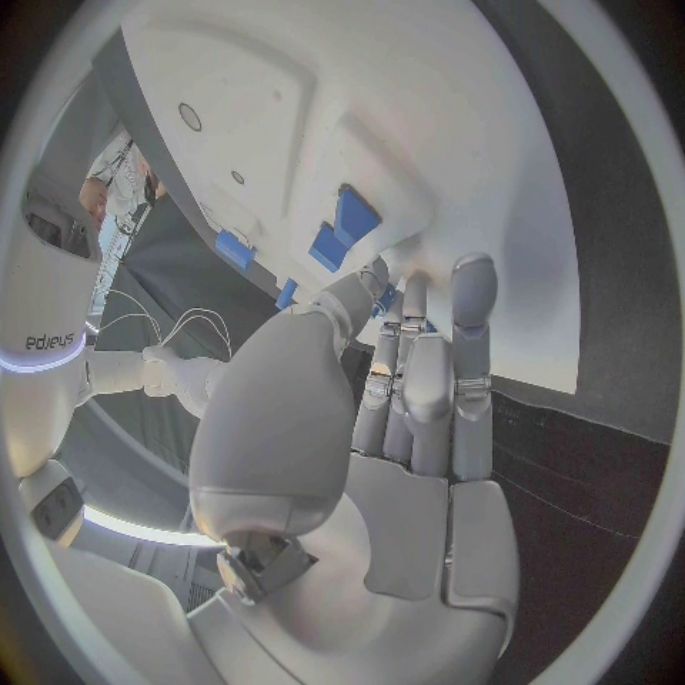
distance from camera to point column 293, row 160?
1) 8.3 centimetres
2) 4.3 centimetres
1)
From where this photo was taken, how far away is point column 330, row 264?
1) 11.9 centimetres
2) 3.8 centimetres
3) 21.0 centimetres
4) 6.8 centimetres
1)
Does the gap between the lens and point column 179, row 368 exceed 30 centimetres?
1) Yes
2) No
1)
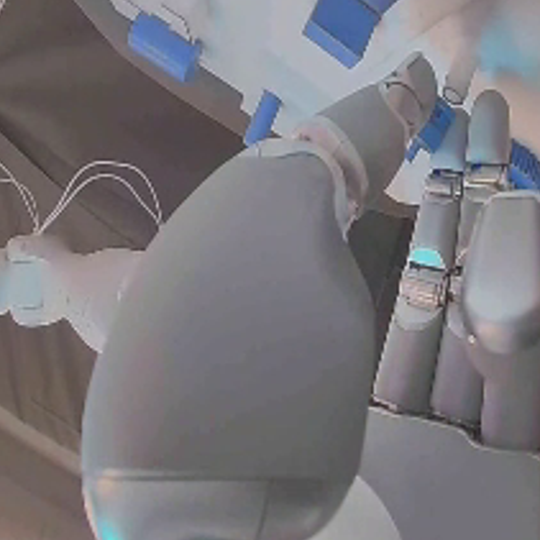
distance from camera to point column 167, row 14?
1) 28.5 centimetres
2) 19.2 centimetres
2)
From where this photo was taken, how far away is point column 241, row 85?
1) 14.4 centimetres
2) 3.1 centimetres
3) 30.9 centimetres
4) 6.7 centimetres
3)
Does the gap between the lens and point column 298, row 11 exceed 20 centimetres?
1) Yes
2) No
2)
